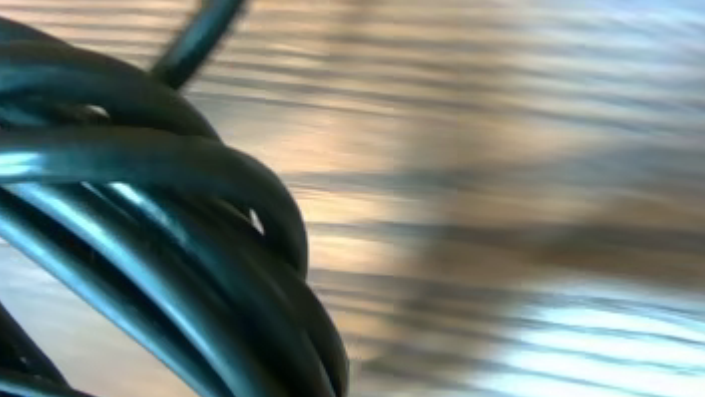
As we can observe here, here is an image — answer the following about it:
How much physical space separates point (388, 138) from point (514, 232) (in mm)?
28

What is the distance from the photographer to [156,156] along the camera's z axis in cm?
7.3

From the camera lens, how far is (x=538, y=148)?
0.348ft

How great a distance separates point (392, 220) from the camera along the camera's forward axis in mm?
127

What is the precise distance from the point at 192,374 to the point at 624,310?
0.230ft

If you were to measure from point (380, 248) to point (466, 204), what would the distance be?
0.022 metres

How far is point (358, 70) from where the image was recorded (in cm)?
12.0

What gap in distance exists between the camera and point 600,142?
100 millimetres

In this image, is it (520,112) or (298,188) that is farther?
(298,188)

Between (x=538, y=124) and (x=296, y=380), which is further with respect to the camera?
(x=538, y=124)

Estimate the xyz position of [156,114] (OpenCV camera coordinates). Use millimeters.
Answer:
(-24, -10, 79)

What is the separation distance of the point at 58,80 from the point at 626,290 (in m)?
0.089

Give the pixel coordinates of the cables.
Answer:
(90, 180)

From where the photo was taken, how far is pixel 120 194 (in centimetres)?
7.5

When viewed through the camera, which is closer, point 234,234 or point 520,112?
point 234,234

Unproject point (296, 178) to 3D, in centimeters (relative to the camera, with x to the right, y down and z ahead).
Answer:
(-1.2, -0.4, 13.7)

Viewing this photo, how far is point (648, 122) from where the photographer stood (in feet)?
0.314

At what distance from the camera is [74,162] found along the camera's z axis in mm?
70
